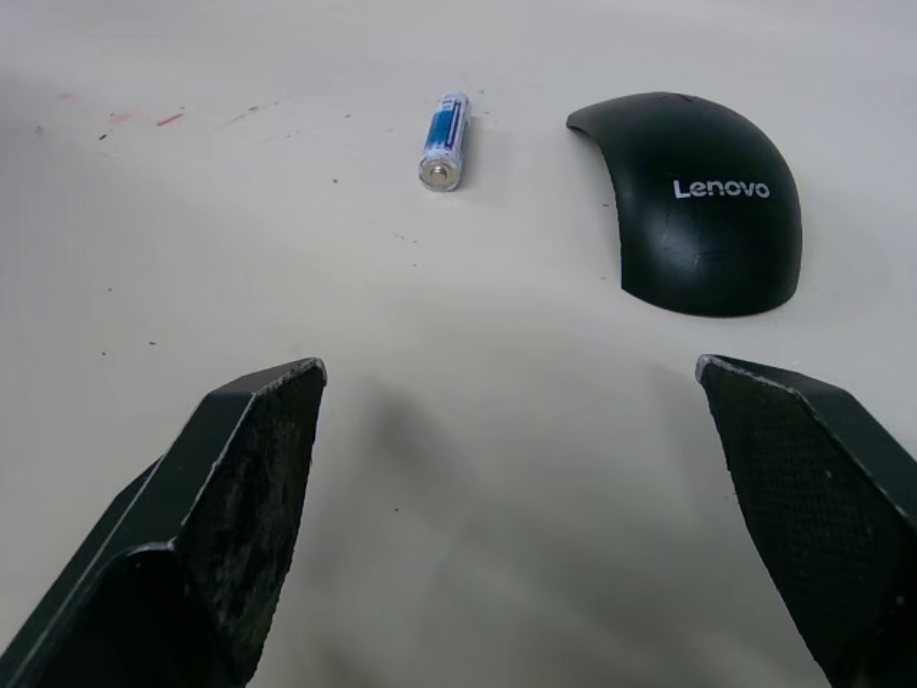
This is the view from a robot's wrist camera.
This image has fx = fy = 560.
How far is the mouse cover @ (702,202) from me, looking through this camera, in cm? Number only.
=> 14.5
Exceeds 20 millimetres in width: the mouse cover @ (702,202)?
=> yes
